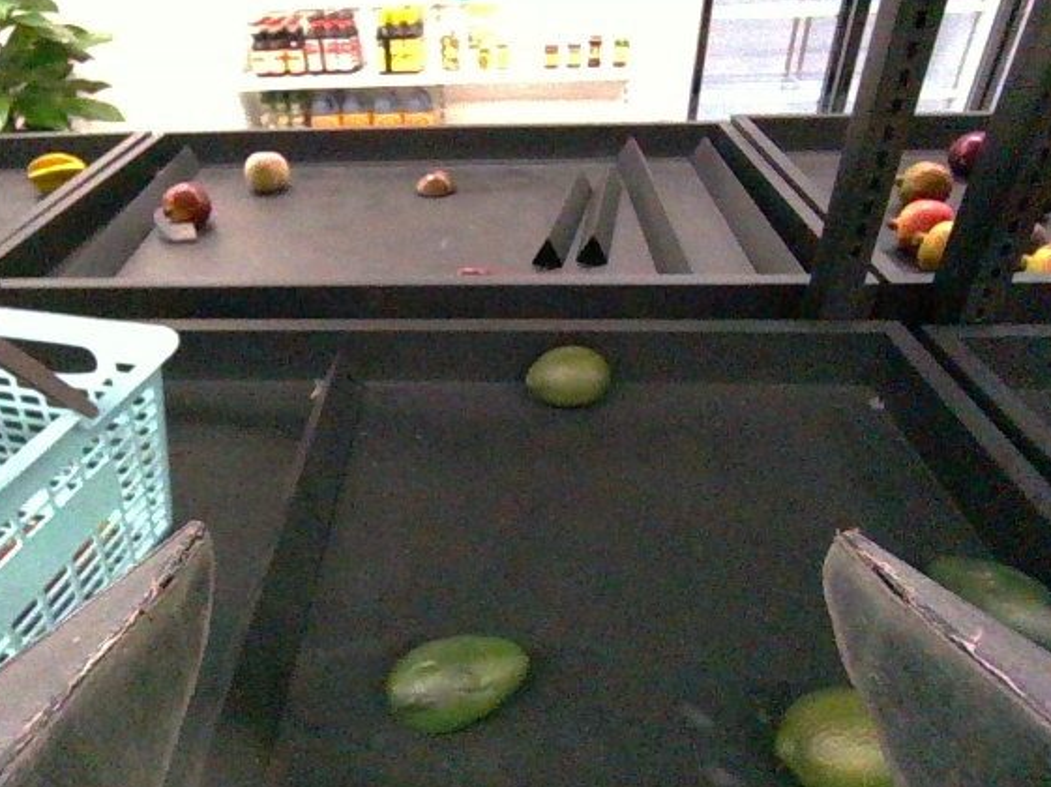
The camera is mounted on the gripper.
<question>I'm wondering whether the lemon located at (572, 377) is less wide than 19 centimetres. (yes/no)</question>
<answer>Yes.</answer>
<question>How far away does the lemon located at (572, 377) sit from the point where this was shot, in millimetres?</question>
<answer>Approx. 810 millimetres.</answer>
